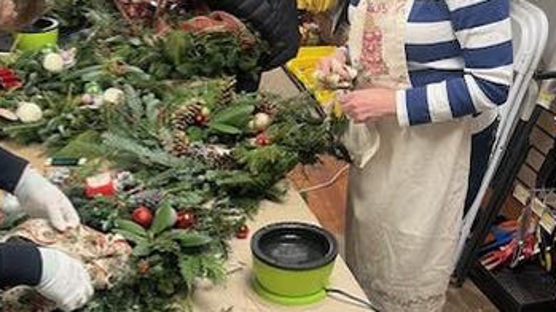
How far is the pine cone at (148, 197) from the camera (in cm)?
163.4
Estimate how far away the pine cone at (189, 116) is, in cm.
193.4
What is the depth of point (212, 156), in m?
1.810
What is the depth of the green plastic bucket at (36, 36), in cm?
242.6
